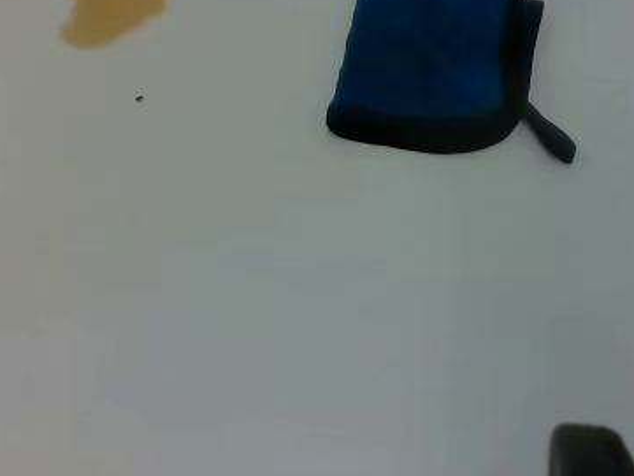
pixel <589, 95> depth estimate: 23.0 in
dist pixel <313, 462> to pixel <332, 122>: 7.3 in
distance from camera to pixel <274, 169>: 22.5 in
range to pixel <332, 122>: 22.7 in
estimated depth of pixel <620, 136>: 22.4 in
pixel <476, 218> depth estimate: 21.6 in
